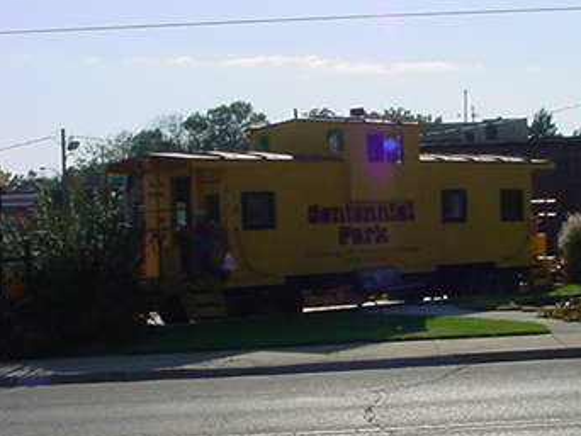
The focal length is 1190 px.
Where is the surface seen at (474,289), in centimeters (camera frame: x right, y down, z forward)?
(417, 161, 2675)

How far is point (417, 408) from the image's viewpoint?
1218cm

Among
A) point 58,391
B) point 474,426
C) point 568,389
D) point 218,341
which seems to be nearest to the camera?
point 474,426

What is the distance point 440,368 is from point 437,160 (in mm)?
10776

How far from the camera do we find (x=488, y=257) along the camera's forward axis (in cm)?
2679

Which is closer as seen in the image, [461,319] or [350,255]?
[461,319]

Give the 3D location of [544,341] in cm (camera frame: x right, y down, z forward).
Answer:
(376, 183, 1740)

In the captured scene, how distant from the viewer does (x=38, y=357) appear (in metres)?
19.0

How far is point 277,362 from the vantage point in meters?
16.8

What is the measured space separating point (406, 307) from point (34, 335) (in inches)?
318

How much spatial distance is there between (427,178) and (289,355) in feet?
30.4

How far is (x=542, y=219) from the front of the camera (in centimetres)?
3359

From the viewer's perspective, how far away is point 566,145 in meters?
49.7

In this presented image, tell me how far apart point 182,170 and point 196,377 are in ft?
23.4

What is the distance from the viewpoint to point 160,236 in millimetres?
23054

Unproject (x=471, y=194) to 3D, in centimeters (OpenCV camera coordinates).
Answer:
(403, -54, 2640)

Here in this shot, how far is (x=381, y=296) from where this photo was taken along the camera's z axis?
2655 centimetres

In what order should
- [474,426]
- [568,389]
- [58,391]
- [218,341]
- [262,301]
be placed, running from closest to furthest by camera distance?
[474,426] < [568,389] < [58,391] < [218,341] < [262,301]

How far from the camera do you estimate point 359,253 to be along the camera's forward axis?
24.5 metres

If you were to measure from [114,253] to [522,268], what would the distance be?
36.4ft

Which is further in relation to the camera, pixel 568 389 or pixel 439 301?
pixel 439 301

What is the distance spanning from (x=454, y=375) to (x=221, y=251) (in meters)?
8.59

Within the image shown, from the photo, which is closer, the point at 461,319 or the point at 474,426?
the point at 474,426
